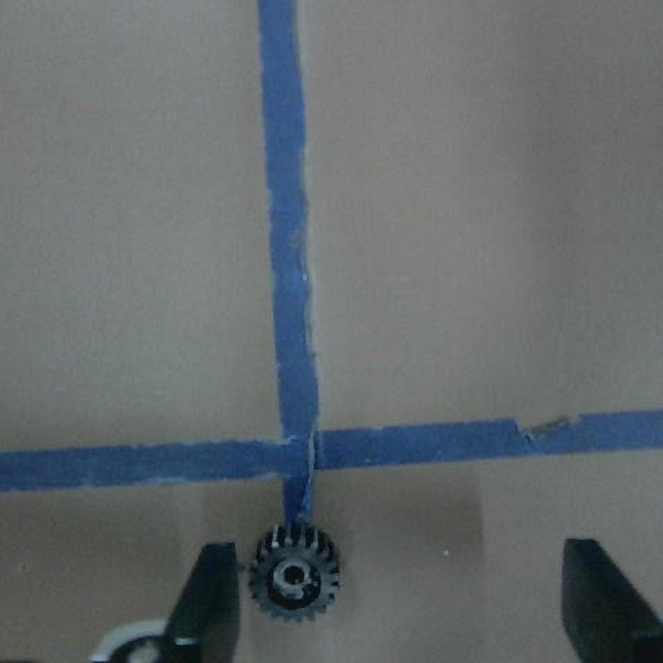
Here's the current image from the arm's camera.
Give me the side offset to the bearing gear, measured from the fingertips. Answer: left 25 millimeters
